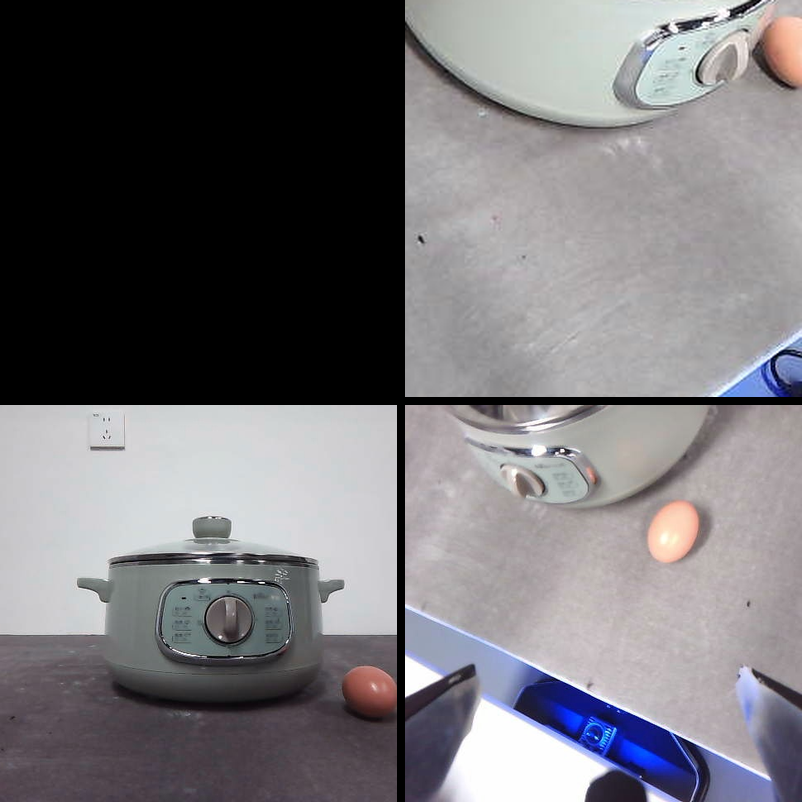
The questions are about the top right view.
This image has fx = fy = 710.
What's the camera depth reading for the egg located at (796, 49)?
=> 51.4 cm.
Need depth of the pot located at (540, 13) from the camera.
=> 36.3 cm.
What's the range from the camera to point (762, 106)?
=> 51.9 cm.
